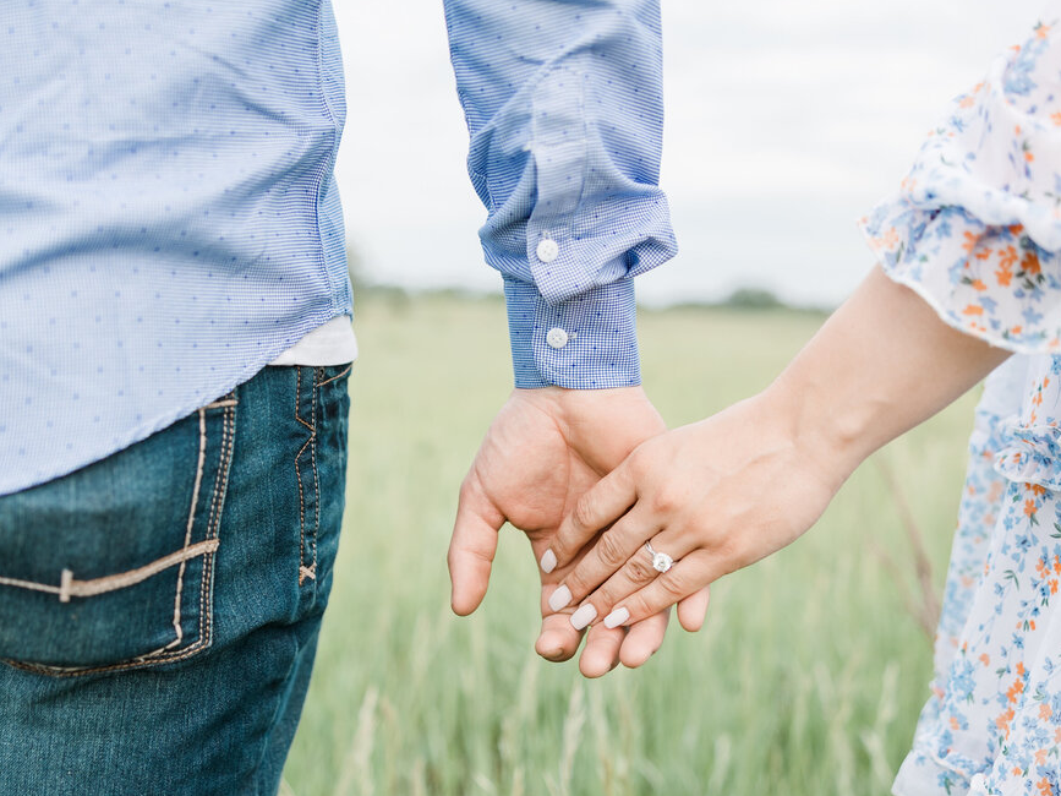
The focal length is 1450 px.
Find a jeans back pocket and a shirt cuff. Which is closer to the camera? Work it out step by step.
Jeans back pocket: at (100, 556), depth ≈ 69.6 cm
Shirt cuff: at (573, 337), depth ≈ 96.8 cm
Compare the depths: 69.6 < 96.8
Closer to the camera: jeans back pocket
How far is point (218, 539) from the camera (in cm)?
73.1
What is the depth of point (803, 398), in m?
0.860
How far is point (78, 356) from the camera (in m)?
0.692
